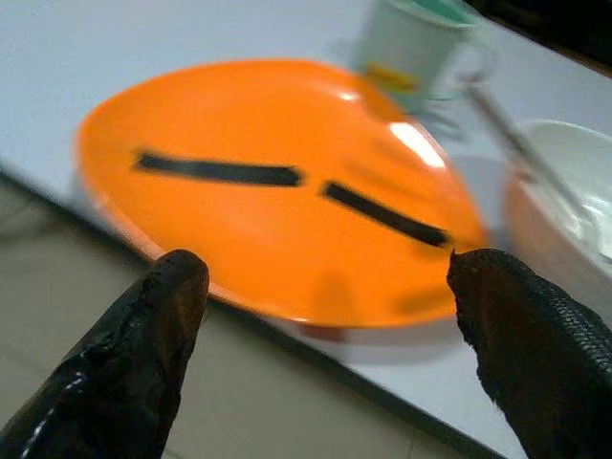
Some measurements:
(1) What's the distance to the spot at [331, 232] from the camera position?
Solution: Somewhere near 8.7 in.
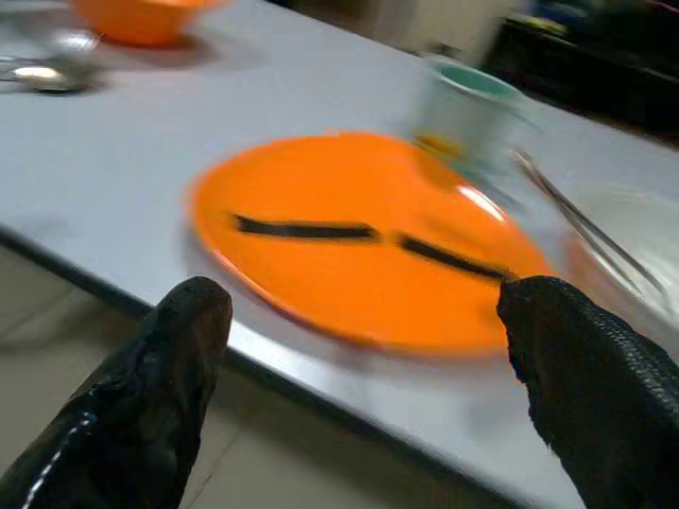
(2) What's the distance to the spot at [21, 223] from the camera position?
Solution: Somewhere near 8.4 in.
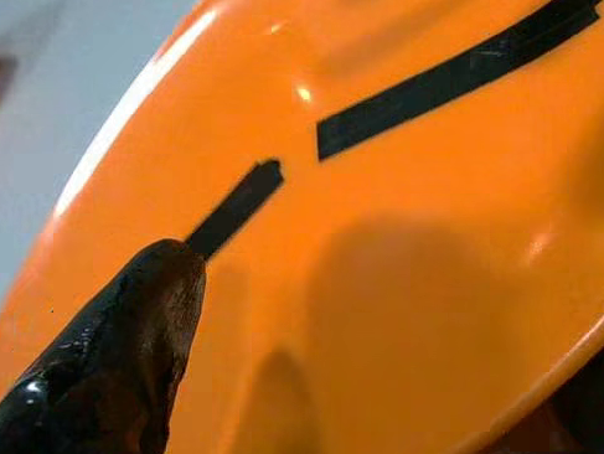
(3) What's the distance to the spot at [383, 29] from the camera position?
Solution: Somewhere near 6.1 in.
